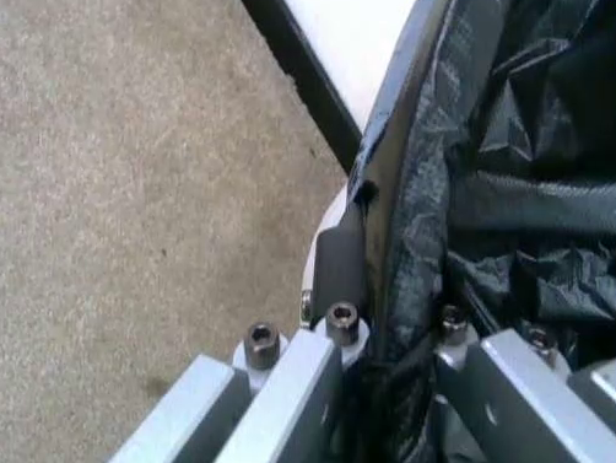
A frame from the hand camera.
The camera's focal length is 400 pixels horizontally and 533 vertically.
what depth is the spot at x=273, y=161 at
Report lengths in centimeters. Answer in a sentence.
The z-distance from the camera to the spot at x=273, y=161 is 48.3 cm.
what depth is the spot at x=131, y=302 at
Report lengths in centimeters. Answer in a sentence.
The z-distance from the camera to the spot at x=131, y=302 is 36.3 cm.
what depth is the spot at x=277, y=6 at
Report lengths in centimeters. Answer in a sentence.
The z-distance from the camera to the spot at x=277, y=6 is 49.5 cm.
what depth is the spot at x=70, y=351 at
Report lengths in centimeters. Answer in a sentence.
The z-distance from the camera to the spot at x=70, y=351 is 33.0 cm.
what depth is the spot at x=141, y=300 at
Report lengths in centimeters. Answer in a sentence.
The z-distance from the camera to the spot at x=141, y=300 is 36.8 cm.
what depth is the spot at x=295, y=403 at
Report lengths in centimeters. Answer in a sentence.
The z-distance from the camera to the spot at x=295, y=403 is 7.4 cm.
Estimate how far from the lens the spot at x=513, y=436 is. Report lengths in centimeters. Answer in a sentence.
The camera's distance to the spot at x=513, y=436 comes out to 7.4 cm.
how far is the spot at x=70, y=351 from the spot at x=131, y=302 in real life
Report lengths in centimeters. Answer in a sentence.
The straight-line distance between the spot at x=131, y=302 and the spot at x=70, y=351 is 5.3 cm.
